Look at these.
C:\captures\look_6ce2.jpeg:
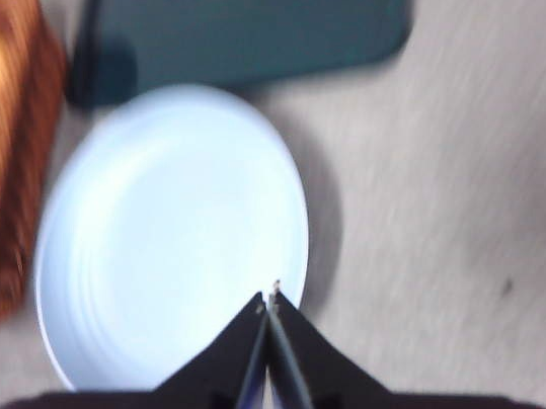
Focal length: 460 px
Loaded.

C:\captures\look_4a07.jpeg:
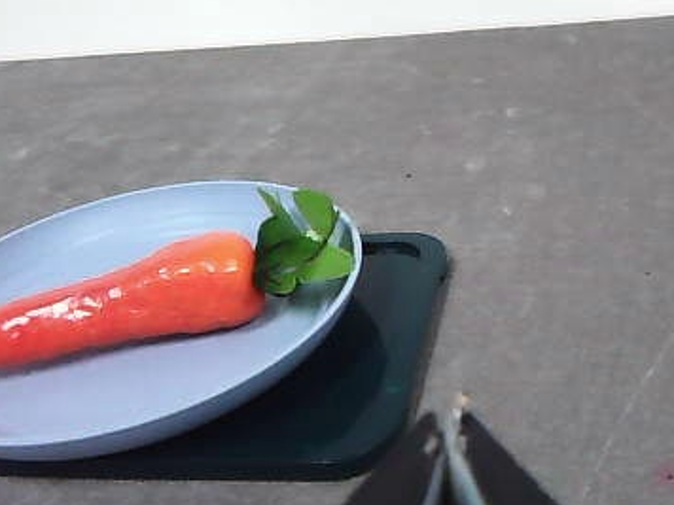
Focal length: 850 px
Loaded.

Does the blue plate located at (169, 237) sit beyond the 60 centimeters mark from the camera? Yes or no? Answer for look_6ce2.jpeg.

No

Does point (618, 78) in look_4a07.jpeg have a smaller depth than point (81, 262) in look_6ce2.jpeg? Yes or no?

No

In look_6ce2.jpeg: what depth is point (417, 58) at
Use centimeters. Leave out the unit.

24.9

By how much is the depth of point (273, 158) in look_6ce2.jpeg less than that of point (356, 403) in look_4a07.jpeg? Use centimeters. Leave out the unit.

6.6

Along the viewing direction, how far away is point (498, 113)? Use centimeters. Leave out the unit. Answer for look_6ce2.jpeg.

22.4

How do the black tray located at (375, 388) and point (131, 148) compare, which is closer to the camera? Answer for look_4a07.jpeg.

black tray located at (375, 388)

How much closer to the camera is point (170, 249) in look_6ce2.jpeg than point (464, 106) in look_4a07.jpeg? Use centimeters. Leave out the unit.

29.9

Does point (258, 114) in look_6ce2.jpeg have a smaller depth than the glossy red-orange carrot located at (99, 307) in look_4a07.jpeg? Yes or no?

Yes

